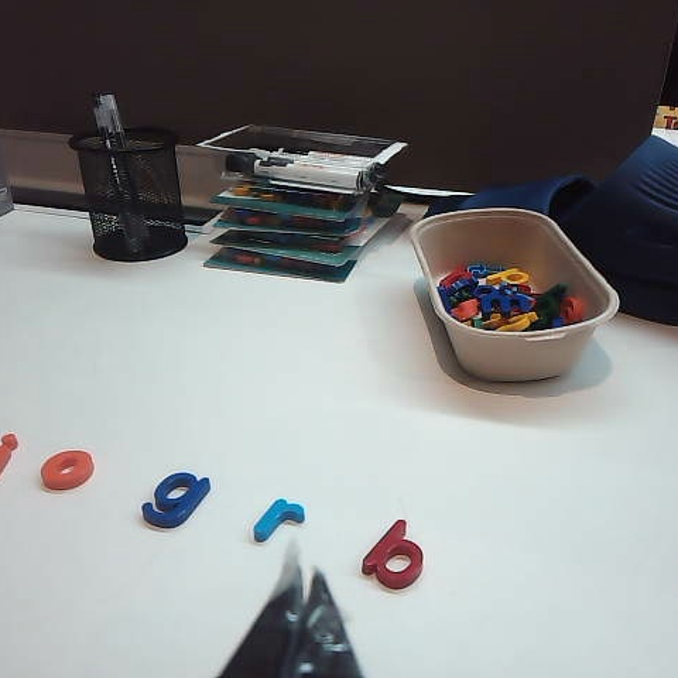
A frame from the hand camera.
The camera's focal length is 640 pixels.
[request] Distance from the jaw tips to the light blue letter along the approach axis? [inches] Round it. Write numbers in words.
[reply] six inches
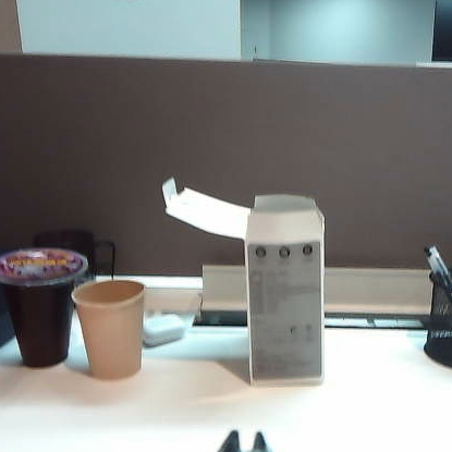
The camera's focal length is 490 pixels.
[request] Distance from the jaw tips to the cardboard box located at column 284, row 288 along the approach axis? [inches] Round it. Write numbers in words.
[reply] fourteen inches
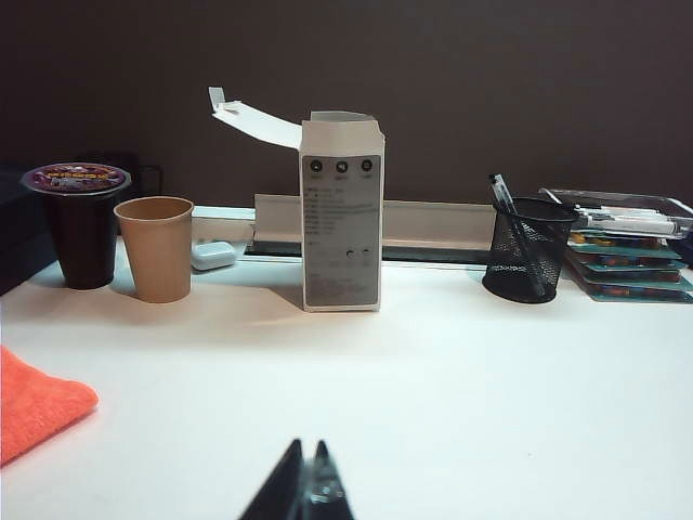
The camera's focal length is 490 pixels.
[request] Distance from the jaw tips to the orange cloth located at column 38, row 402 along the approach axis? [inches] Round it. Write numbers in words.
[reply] seven inches
